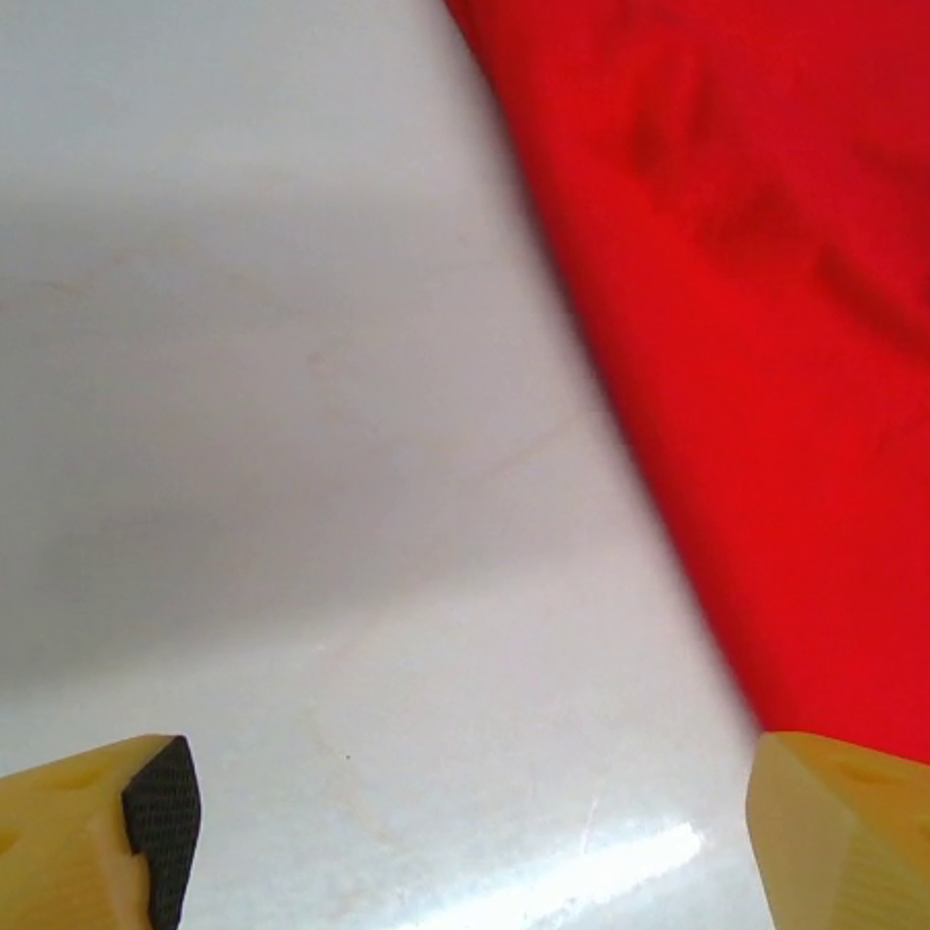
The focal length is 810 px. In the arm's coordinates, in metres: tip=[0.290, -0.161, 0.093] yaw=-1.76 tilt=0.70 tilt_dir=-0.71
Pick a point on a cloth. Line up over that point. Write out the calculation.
Cloth: pixel (822, 201)
Going straight down, the gripper lands at: (328, 700)
Gap right in the image ≈ 0.128 m
Gap up in the image ≈ 0.123 m
Image right, in the arm's axes = (cos(yaw), sin(yaw)) = (cos(-1.76), sin(-1.76)) = (-0.188, -0.982)
Image up, in the arm's axes = (-sin(yaw), cos(yaw)) = (0.982, -0.188)
Move = gap right × image right + gap up × image up = 0.128 × (-0.188, -0.982) + 0.123 × (0.982, -0.188) = (0.097, -0.149) m
Target = tip + move = (0.290, -0.161) + (0.097, -0.149) = (0.387, -0.310) m
Distance to move = √(0.097² + (-0.149)²) = 0.178 m
Lined up to begin with (within 0.02 m)? 0.178 ≥ 0.02, so no
